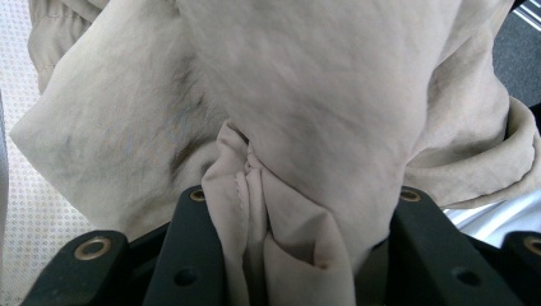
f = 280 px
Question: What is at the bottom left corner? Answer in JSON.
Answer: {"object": "black gripper finger with a brass-coloured ring"}

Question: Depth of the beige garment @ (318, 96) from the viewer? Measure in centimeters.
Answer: about 6.2 centimetres

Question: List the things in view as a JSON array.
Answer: ["beige cloth or garment", "black gripper fingers", "white patterned surface", "pale cloth", "dark grey surface"]

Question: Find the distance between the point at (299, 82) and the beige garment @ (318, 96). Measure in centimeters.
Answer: about 0.5 centimetres

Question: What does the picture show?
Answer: A black gripper holds a bunched-up piece of beige fabric, with a white patterned surface visible at the left.

